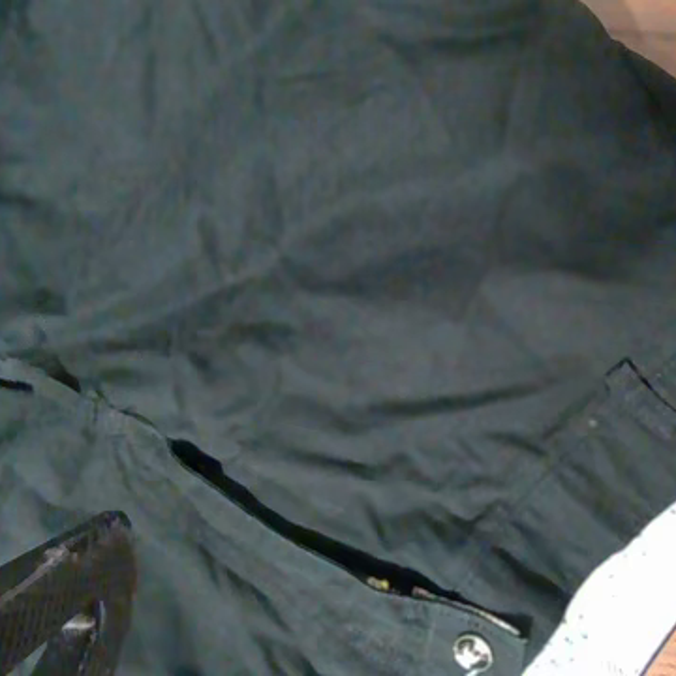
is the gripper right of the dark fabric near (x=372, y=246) yes
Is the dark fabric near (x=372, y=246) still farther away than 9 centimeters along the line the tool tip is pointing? yes
